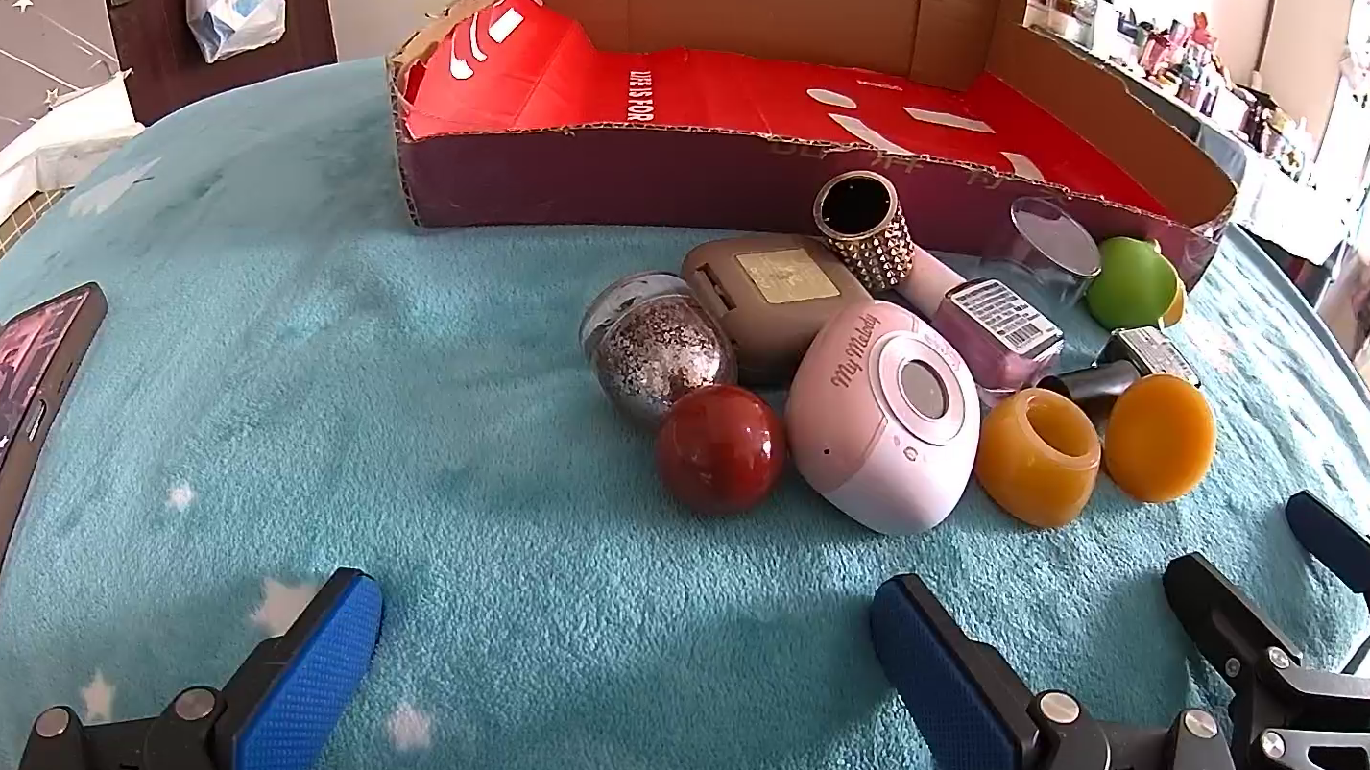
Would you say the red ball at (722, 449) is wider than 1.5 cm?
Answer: Yes
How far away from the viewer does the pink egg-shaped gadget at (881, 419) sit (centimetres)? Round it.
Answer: 11 cm
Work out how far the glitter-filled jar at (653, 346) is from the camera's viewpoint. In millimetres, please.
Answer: 126 mm
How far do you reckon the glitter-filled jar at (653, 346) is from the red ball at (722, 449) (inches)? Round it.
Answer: 1 in
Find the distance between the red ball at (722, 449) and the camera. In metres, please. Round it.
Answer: 0.11 m
